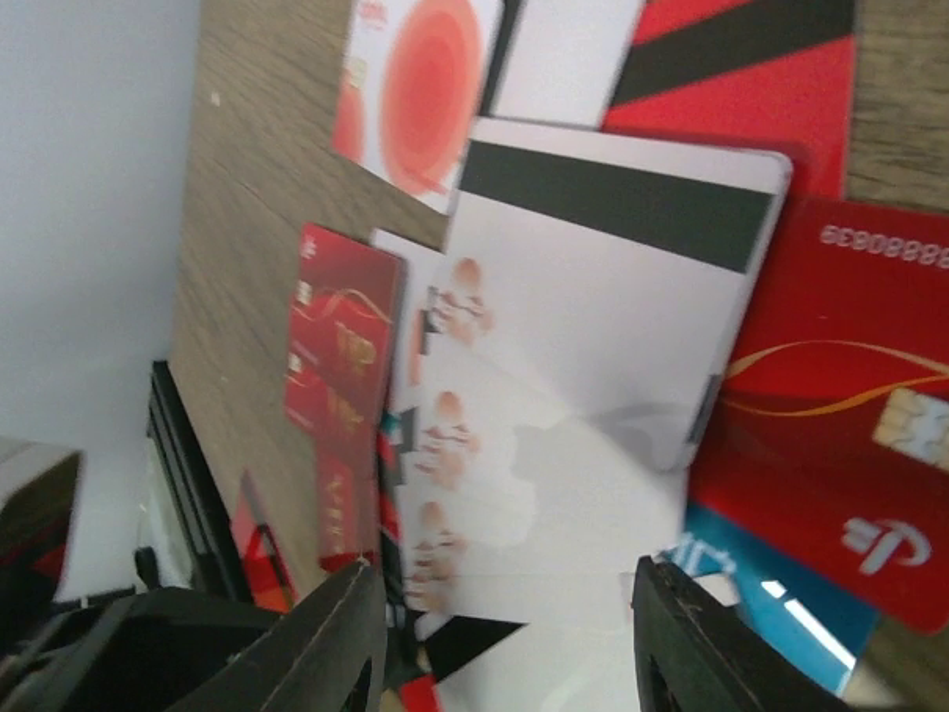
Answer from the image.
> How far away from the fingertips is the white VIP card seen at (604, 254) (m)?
0.067 metres
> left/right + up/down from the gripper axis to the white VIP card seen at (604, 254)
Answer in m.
right: 0.019 metres and up: 0.042 metres
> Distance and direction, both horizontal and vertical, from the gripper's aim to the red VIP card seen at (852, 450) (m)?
right: 0.051 metres and up: 0.023 metres
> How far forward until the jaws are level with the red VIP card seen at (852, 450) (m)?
0.006 metres
